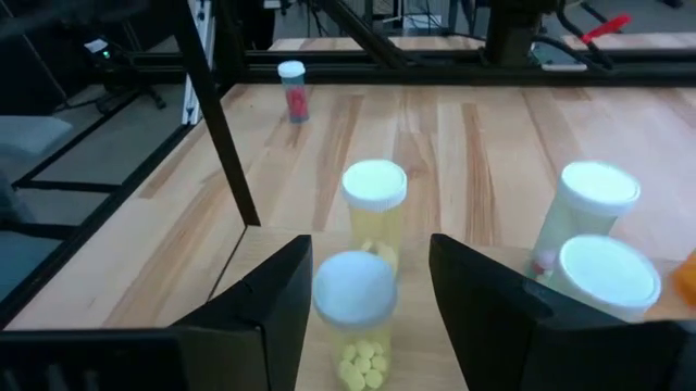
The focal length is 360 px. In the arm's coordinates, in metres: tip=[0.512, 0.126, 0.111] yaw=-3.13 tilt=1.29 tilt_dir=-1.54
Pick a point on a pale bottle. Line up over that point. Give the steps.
Pale bottle: at (356, 317)
Where the gripper would land: (378, 266)
Offset right in the image ≈ -0.007 m
Offset up in the image ≈ -0.018 m
Image right, in the arm's axes = (cos(yaw), sin(yaw)) = (cos(-3.13), sin(-3.13)) = (-1.000, -0.012)
Image up, in the arm's axes = (-sin(yaw), cos(yaw)) = (0.012, -1.000)
Move = offset right × image right + offset up × image up = -0.007 × (-1.000, -0.012) + (-0.018) × (0.012, -1.000) = (0.007, 0.018) m
Goal = tip + move = (0.512, 0.126) + (0.007, 0.018) = (0.519, 0.144) m
Length of the move = √(0.007² + 0.018²) = 0.019 m
Lined up already (within 0.02 m)? 0.019 < 0.02, so yes
